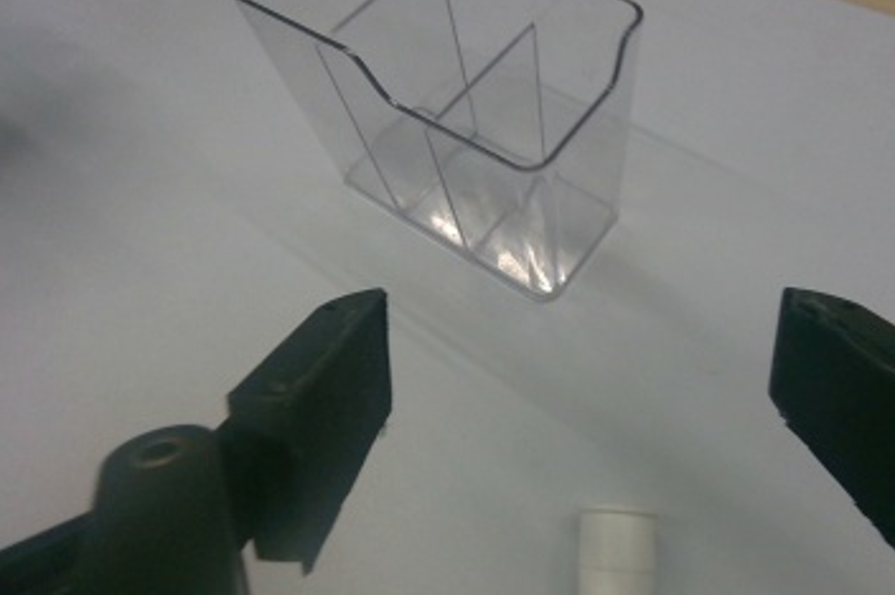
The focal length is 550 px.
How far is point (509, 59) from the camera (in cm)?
19.7
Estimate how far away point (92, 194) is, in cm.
27.9
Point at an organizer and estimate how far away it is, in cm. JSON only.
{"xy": [502, 97], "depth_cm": 21.1}
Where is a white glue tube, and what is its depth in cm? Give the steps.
Position in the image: (616, 527)
Endpoints: (580, 550), (654, 550)
Apparent size = 654 - 580 = 74 px
Actual size ≈ 2.4 cm
Depth = focal length · actual size / apparent size = 550 · 2.4 / 74 = 17.8 cm
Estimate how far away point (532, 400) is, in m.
0.213
